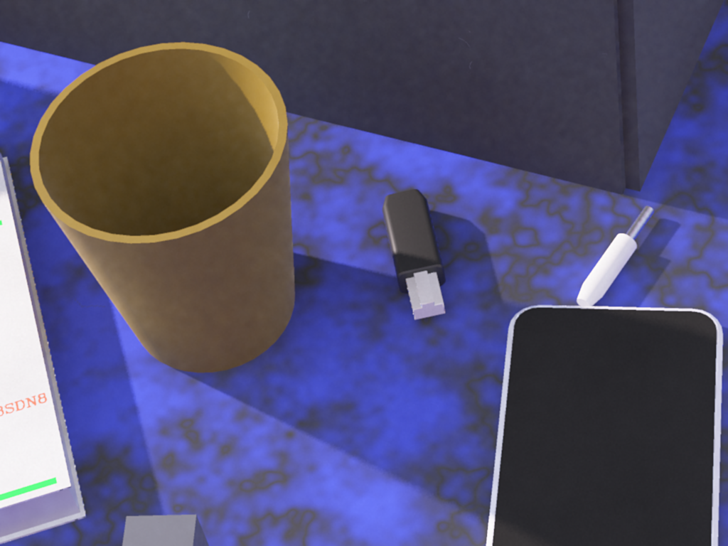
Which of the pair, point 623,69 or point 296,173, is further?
point 296,173

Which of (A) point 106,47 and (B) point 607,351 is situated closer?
(B) point 607,351

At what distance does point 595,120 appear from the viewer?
2.389 feet

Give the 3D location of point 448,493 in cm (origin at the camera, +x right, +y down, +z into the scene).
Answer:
(3.0, 7.7, 68.9)

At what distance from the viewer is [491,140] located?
2.507ft

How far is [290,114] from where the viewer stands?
0.806m

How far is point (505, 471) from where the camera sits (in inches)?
26.82

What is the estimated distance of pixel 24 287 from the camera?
741mm

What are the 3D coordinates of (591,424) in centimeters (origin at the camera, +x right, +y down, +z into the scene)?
(8.0, 5.3, 68.8)

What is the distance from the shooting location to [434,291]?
72.9cm

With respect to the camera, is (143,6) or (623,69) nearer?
(623,69)

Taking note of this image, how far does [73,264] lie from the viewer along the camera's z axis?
0.774 meters

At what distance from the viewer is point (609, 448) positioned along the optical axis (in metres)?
0.681

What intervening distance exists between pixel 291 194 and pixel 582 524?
0.194m

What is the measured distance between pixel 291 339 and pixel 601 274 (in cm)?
11.9

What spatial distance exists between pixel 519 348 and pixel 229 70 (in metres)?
0.145

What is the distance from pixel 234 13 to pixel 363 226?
98mm

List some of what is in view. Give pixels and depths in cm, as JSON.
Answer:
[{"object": "cup", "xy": [173, 174], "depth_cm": 74.1}]
